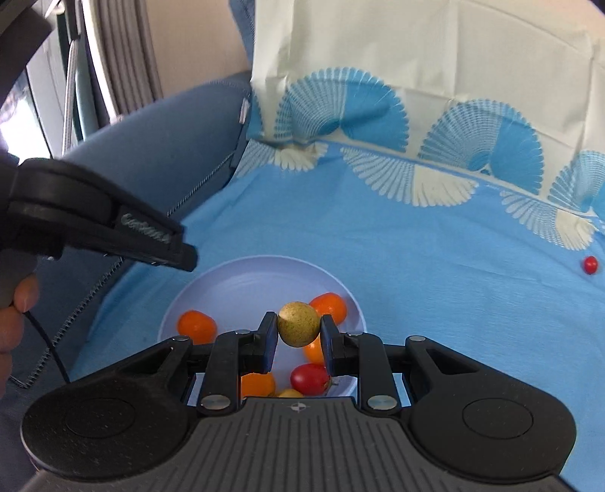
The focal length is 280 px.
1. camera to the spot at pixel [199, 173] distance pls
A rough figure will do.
42 centimetres
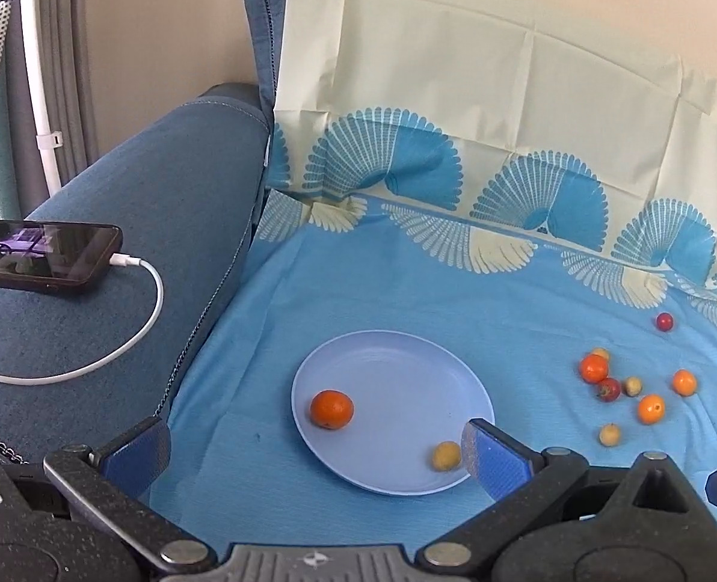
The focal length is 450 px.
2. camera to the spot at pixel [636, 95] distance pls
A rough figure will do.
62 centimetres
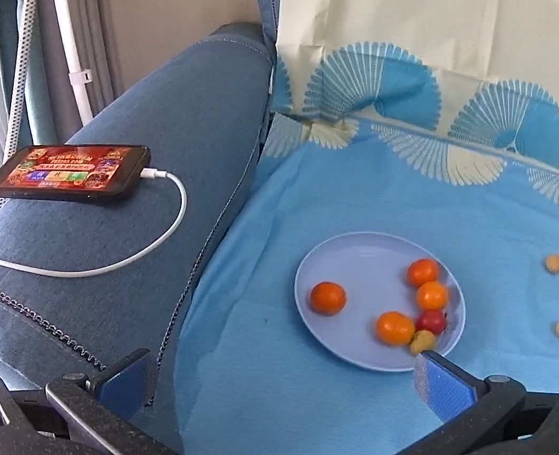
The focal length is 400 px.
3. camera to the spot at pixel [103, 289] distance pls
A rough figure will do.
27 centimetres
